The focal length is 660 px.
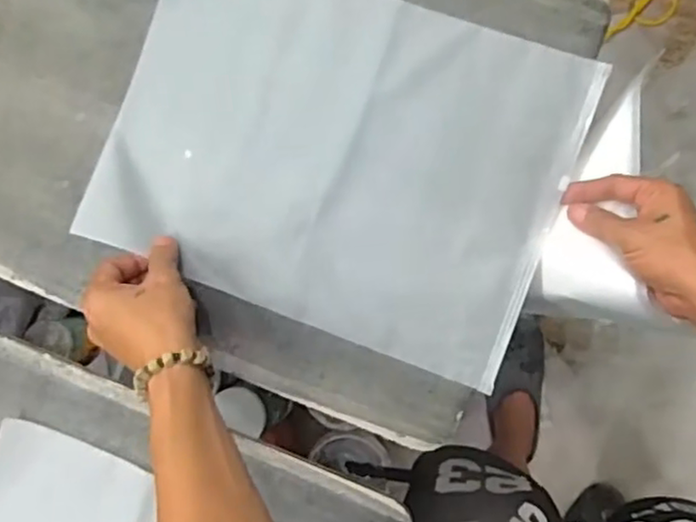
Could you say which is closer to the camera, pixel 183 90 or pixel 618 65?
pixel 183 90

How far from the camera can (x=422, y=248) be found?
547mm

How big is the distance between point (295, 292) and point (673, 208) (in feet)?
0.98

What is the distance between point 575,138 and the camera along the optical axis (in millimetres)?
516

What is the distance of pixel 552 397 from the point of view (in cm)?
124.3

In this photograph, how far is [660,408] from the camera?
126.4cm

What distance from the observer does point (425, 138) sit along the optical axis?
21.20 inches

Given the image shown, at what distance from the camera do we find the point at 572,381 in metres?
1.24

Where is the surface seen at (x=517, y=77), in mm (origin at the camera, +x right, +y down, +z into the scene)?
(138, -148, 523)

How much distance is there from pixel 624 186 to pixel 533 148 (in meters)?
0.08

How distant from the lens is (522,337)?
46.30 inches

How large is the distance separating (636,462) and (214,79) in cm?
107.2

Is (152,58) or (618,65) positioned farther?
(618,65)

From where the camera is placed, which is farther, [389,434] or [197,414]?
[389,434]

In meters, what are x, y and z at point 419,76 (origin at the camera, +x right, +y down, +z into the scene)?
(0.060, -0.152, 0.537)

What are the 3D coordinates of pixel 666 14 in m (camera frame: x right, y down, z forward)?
(0.600, -0.463, 1.201)

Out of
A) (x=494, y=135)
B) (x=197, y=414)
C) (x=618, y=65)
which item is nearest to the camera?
(x=197, y=414)

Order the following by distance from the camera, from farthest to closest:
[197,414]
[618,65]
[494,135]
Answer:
[618,65], [494,135], [197,414]

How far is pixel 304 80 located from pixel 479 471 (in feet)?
1.65

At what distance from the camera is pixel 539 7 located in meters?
0.52

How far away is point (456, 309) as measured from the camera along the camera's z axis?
543 mm

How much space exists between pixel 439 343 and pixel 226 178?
22.6 centimetres

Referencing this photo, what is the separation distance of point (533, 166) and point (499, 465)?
44.3 centimetres
